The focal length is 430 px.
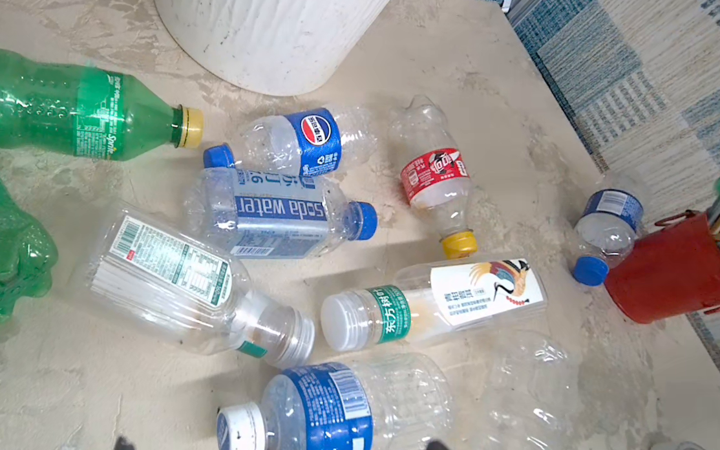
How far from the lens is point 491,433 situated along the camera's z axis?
1.340 feet

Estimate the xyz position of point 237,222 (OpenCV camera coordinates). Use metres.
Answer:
(-0.087, -0.002, 0.291)

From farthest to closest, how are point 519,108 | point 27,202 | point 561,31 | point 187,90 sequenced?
point 561,31, point 519,108, point 187,90, point 27,202

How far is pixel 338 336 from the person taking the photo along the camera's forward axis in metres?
0.330

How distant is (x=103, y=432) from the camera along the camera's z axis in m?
0.245

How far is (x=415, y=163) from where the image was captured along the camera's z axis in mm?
447

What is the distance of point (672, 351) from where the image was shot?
61.7 centimetres

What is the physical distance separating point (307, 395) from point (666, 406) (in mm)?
480

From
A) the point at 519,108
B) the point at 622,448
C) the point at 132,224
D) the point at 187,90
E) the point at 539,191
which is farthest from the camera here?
the point at 519,108

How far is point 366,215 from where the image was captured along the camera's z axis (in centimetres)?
38.2

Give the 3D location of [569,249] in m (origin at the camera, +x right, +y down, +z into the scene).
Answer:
(0.250, 0.027, 0.598)

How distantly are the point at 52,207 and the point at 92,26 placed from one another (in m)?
0.176

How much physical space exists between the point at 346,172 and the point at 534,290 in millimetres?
198

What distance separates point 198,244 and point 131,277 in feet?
0.156

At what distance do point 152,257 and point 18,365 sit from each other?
104mm

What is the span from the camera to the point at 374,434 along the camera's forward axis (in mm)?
282

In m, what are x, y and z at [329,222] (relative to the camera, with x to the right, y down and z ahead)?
(-0.027, -0.002, 0.340)

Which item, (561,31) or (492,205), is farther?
(561,31)

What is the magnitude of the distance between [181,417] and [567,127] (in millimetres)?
686

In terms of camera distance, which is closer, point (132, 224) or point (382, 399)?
point (132, 224)

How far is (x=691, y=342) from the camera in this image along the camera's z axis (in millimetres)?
649

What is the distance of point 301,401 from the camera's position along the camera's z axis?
0.262 metres
